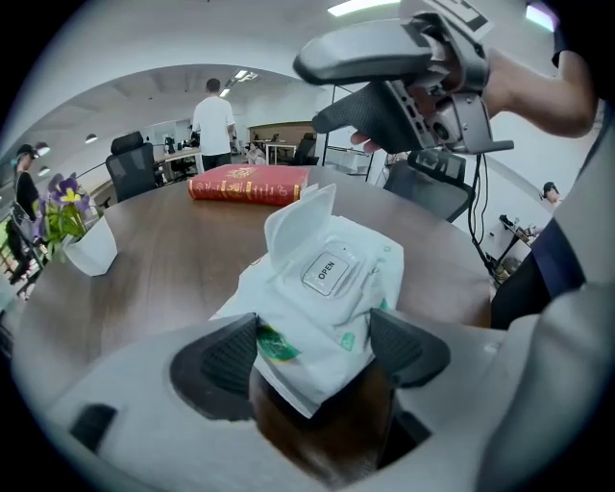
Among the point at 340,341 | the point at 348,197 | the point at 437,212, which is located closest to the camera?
the point at 340,341

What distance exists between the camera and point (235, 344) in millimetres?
59

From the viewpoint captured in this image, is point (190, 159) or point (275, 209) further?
point (190, 159)

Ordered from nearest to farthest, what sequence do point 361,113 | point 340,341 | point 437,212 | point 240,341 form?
point 240,341, point 340,341, point 361,113, point 437,212

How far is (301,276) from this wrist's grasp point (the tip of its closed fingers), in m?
0.033

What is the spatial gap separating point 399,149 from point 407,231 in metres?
0.198

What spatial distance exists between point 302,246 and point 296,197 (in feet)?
0.563

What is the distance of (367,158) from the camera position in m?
2.596

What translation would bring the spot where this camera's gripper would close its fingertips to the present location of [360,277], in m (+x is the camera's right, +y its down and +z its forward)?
(0.036, -0.023, 0.014)

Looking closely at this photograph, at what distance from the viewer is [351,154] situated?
2.445 m

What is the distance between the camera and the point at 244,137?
446.6 cm

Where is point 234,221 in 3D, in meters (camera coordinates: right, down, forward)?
(-0.135, -0.039, 0.238)

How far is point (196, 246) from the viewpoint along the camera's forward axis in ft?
0.589

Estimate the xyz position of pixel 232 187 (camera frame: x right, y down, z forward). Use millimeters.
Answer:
(-166, -117, 272)

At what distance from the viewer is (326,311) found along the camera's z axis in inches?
3.94

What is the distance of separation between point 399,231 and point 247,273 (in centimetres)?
28.8

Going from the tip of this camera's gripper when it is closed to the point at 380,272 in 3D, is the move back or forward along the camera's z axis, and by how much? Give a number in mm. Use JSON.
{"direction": "forward", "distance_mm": 20}

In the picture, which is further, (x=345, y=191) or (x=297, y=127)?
(x=297, y=127)

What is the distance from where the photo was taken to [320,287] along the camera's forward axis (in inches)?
4.50

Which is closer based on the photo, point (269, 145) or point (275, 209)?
point (275, 209)

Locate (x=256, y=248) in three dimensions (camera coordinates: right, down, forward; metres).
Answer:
(-0.076, 0.007, 0.192)

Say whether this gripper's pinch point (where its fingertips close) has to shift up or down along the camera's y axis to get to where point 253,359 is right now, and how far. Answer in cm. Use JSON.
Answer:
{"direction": "down", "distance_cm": 3.4}

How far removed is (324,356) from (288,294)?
51 mm

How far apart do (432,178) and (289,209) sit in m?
0.995

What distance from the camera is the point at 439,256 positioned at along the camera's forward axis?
22.1 cm

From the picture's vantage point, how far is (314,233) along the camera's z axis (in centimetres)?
14.8
